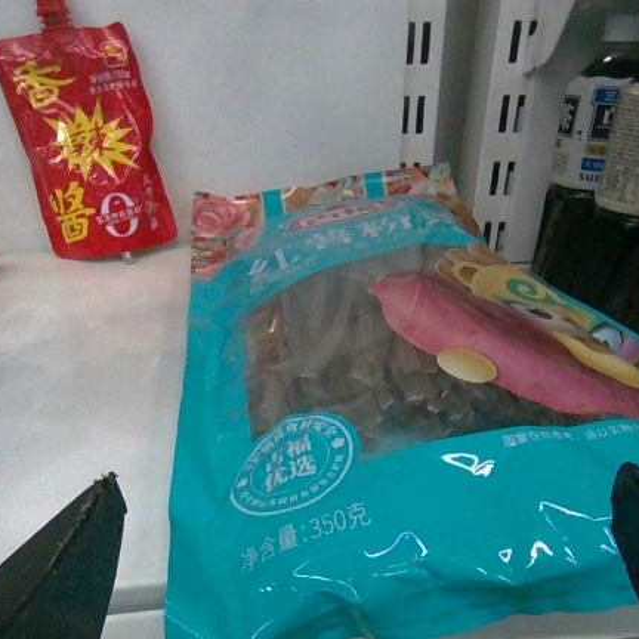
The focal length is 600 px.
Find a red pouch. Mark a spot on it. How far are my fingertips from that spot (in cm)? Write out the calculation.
Where the fingertips would meet: at (363, 504), depth ≈ 10.0 cm
Red pouch: at (83, 141), depth ≈ 41.0 cm
Ahead = object depth - fingertip depth = 41.0 - 10.0 = 31.0 cm
Right of the fingertips ≈ -16.7 cm
Down from the fingertips ≈ -18.2 cm
Distance = √(ahead² + right² + down²) = √(31.0² + (-16.7)² + (-18.2)²) = 39.6 cm
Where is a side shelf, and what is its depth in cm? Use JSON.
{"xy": [48, 385], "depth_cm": 29.1}
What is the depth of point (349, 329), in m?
0.252
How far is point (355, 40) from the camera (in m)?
0.421
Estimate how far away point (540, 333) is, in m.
0.234
